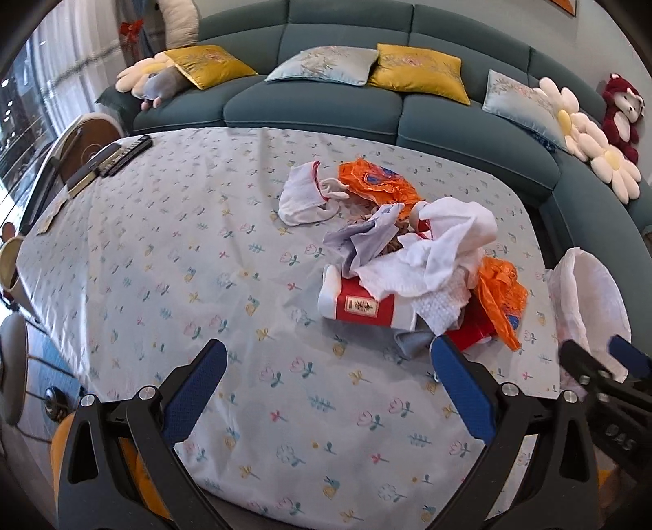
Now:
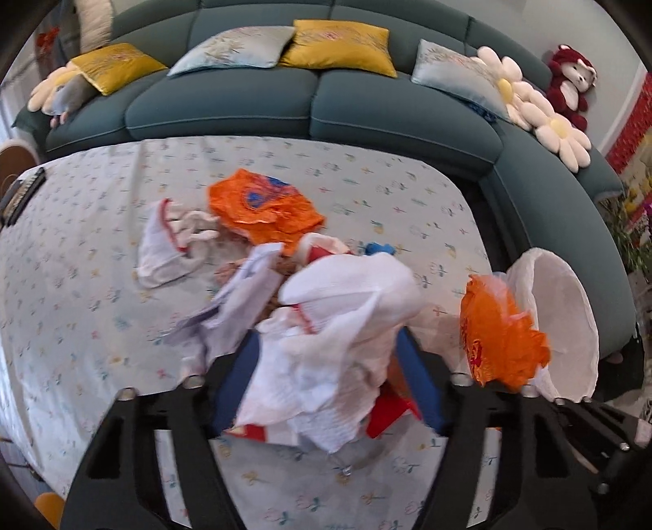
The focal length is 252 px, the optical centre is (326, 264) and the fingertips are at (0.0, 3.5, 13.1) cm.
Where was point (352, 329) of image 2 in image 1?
[461, 233]
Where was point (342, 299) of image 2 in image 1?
[454, 219]
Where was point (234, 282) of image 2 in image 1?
[379, 215]
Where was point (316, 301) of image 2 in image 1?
[438, 219]
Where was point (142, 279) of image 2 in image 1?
[282, 218]
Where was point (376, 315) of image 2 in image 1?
[473, 230]
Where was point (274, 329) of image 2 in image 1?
[408, 238]
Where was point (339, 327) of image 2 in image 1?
[453, 231]
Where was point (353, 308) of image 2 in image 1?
[460, 223]
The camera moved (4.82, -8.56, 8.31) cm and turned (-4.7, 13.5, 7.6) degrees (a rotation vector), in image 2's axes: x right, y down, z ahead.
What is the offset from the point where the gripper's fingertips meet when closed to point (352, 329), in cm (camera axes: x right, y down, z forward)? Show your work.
Same point in image 1: (461, 233)
Lens distortion: too large to triangulate
Estimated depth ≈ 11.8 cm
Right of the camera = (x - centre x) × depth / focal length = (352 - 326) × 11.8 / 252 = 1.2 cm
Down from the camera = (y - centre y) × depth / focal length = (329 - 264) × 11.8 / 252 = 3.0 cm
Offset = (right, down, depth) - fingertips = (1.2, 3.0, 11.8) - (0.0, 3.5, 13.1) = (1.2, -0.5, -1.3) cm
Between the fingers? yes
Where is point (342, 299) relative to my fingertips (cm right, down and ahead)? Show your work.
Same point in image 1: (454, 219)
Lens distortion: too large to triangulate
Estimated depth ≈ 12.6 cm
Right of the camera = (x - centre x) × depth / focal length = (342 - 326) × 12.6 / 252 = 0.8 cm
Down from the camera = (y - centre y) × depth / focal length = (299 - 264) × 12.6 / 252 = 1.8 cm
Offset = (right, down, depth) - fingertips = (0.8, 1.8, 12.6) - (0.0, 3.5, 13.1) = (0.8, -1.7, -0.5) cm
Between the fingers? no
